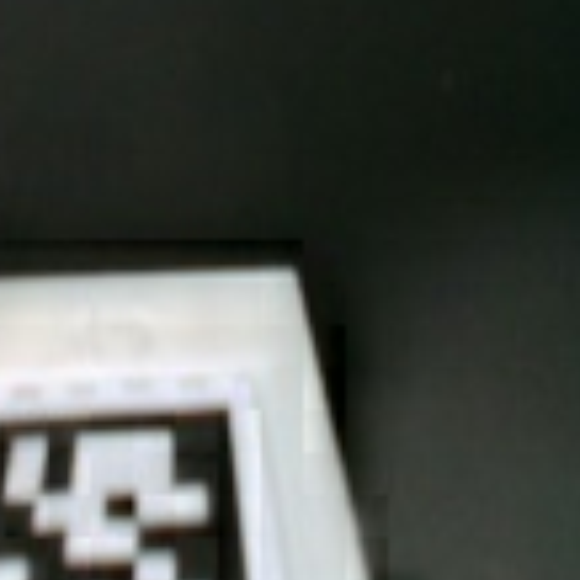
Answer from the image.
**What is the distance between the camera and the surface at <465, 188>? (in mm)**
Looks like 90 millimeters.

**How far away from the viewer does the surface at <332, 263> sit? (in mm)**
Its depth is about 90 millimeters.

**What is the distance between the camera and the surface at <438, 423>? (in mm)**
95 millimeters from the camera.

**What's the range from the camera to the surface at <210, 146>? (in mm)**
Depth: 86 millimeters.

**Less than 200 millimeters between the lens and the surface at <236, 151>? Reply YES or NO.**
YES

